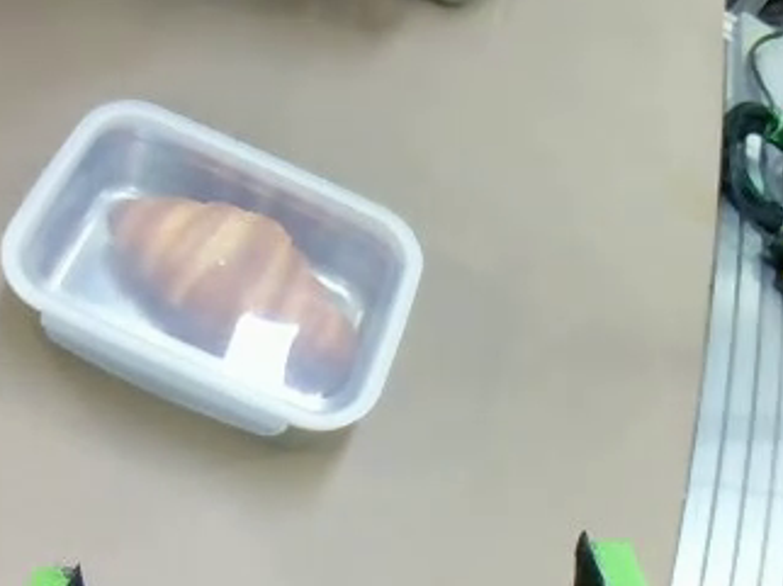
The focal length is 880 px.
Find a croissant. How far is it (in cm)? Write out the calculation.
Position in the image: (207, 266)
Opposite edges: (110, 228), (356, 333)
Size in the image = sqrt((356 - 110)^2 + (333 - 228)^2) = 267 px
True size: about 14.4 cm
Distance from the camera = focal length * true size / size in the image = 880 * 14.4 / 267 = 47.5 cm
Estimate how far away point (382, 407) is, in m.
0.473
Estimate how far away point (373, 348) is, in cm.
43.3
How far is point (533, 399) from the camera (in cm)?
50.0
